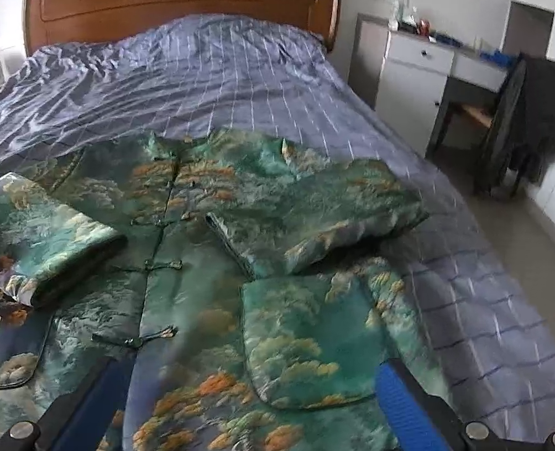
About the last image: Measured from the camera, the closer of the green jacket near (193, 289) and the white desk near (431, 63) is the green jacket.
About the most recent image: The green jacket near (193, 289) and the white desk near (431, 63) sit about 186.2cm from each other.
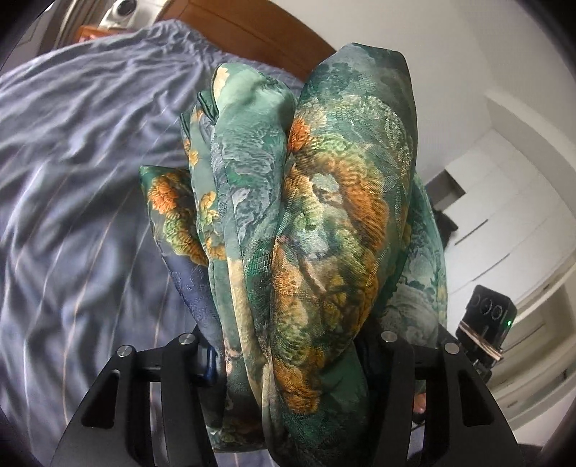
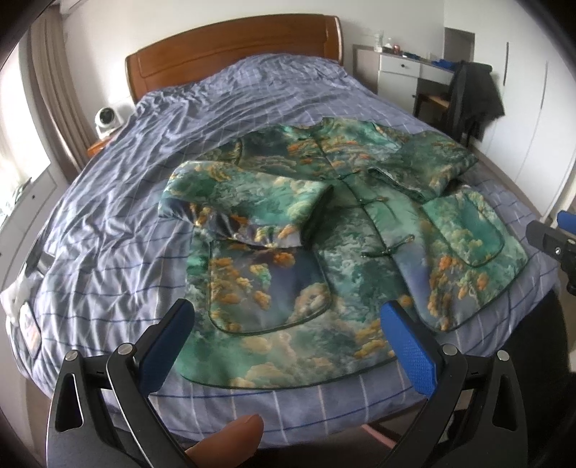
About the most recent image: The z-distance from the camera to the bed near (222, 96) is 109.4cm.
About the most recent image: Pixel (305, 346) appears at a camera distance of 20.6cm.
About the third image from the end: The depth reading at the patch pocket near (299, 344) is 28.5cm.
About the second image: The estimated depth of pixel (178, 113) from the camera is 40.6cm.
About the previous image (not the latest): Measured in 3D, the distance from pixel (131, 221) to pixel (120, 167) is 7.4cm.
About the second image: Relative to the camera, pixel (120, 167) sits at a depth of 21.1cm.
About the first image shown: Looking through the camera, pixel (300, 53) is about 137.2cm away.
